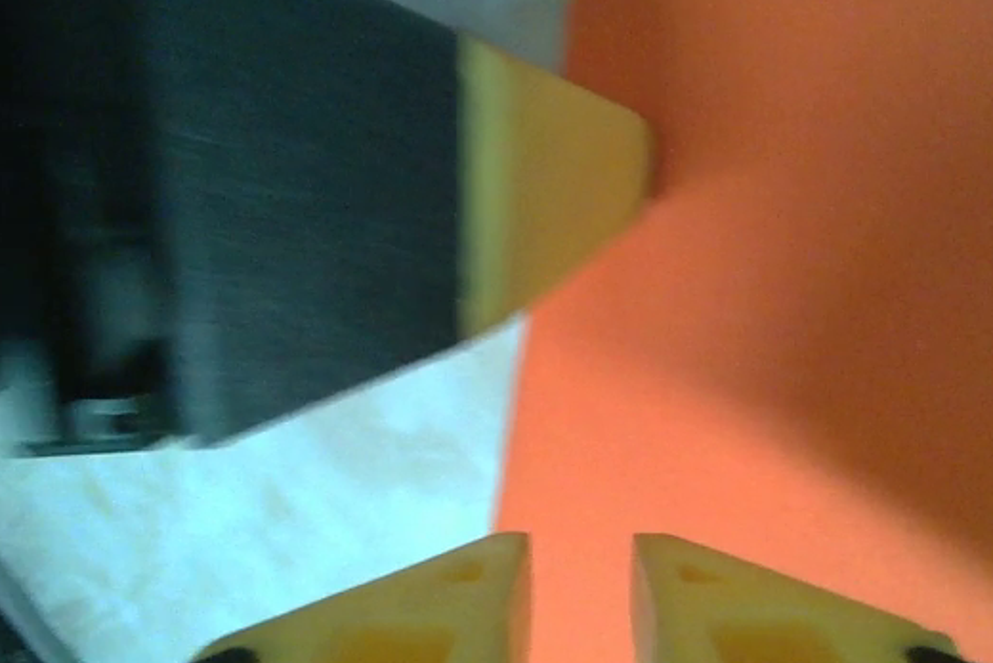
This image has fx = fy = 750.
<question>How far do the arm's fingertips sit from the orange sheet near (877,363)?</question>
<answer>Roughly 4.7 cm.</answer>
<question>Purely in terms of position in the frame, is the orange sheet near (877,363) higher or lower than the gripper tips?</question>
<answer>Higher.</answer>
